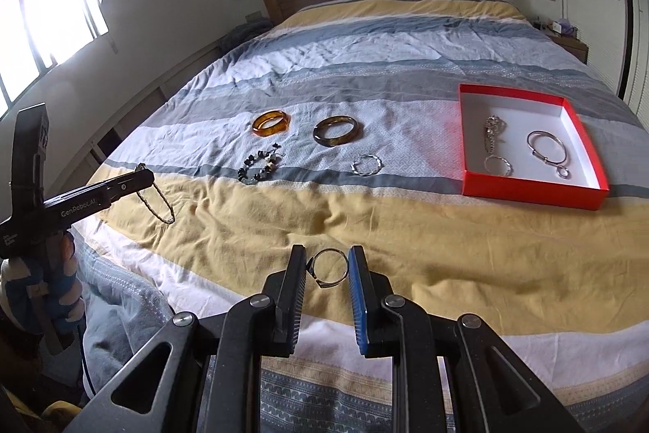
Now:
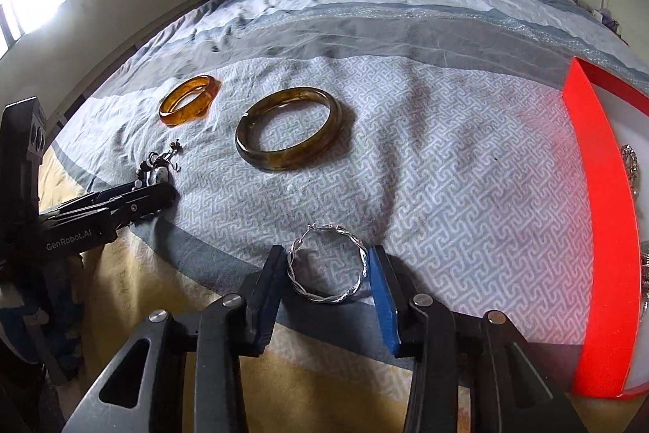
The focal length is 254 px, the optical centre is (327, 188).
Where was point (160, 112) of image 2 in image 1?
[254, 129]
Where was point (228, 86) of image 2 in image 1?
[295, 116]
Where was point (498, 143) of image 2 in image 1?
[420, 127]
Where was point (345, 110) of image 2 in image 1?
[359, 124]
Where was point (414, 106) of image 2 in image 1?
[386, 118]
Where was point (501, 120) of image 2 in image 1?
[423, 119]
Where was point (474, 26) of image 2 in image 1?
[423, 74]
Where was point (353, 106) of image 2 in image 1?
[362, 122]
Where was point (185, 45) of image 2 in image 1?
[232, 90]
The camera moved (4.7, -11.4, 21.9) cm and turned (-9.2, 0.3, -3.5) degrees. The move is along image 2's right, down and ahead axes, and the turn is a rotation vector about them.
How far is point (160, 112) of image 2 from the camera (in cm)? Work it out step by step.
Same point in image 1: (254, 129)
Lens distortion: too large to triangulate
Estimated depth ≈ 22.2 cm
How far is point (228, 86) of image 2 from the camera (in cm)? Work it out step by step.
Same point in image 1: (295, 116)
Lens distortion: too large to triangulate
Estimated depth ≈ 22.4 cm
